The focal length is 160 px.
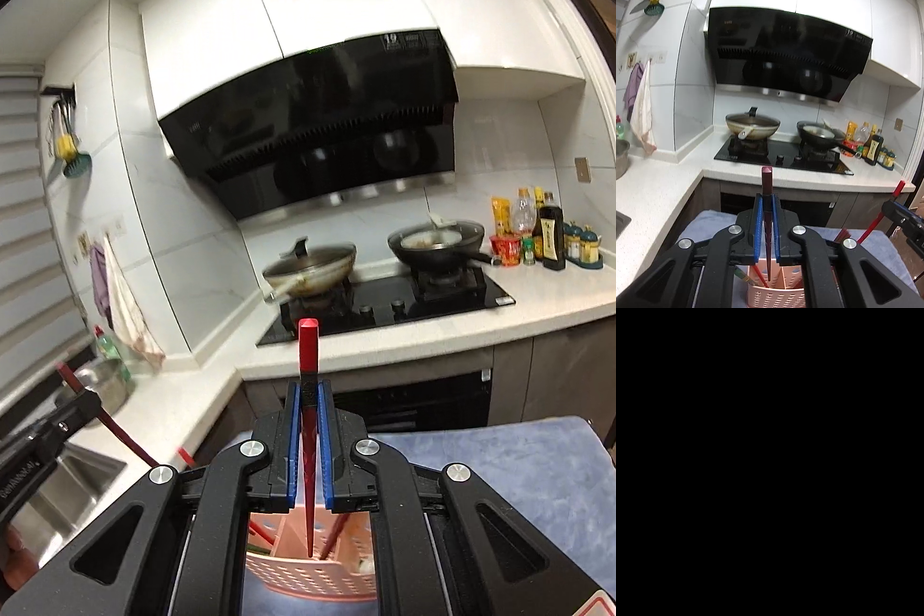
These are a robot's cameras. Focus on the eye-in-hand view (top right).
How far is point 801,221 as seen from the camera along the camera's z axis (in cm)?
82.7

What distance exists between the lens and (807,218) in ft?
2.693

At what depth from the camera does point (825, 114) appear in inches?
46.88

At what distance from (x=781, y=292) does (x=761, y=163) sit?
654 mm

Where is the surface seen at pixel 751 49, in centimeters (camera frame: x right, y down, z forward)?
(-9.6, -55.8, 74.5)

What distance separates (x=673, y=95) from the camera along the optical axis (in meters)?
0.566

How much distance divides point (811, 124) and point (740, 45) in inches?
24.95

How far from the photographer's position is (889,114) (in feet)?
3.657

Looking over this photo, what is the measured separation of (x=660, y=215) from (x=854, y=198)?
882mm

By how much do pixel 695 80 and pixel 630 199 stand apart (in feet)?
2.138

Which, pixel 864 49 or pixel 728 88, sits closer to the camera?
pixel 864 49

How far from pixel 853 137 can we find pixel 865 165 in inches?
11.35

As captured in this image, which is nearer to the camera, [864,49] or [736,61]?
[864,49]

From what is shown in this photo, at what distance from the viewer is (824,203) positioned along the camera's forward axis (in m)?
0.786

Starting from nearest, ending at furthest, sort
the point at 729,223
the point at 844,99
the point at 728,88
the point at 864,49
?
the point at 729,223
the point at 864,49
the point at 728,88
the point at 844,99

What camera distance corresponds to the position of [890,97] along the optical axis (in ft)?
3.565

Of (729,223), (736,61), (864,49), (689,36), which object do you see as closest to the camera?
(729,223)

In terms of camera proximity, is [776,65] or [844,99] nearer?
[776,65]

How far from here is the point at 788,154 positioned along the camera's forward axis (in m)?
0.969

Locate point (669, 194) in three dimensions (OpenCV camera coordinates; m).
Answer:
(-0.342, 0.140, 0.471)

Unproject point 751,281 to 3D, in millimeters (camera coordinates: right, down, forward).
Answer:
(-25, 183, 181)

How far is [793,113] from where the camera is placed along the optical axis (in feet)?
3.886

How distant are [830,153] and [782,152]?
33.0 cm
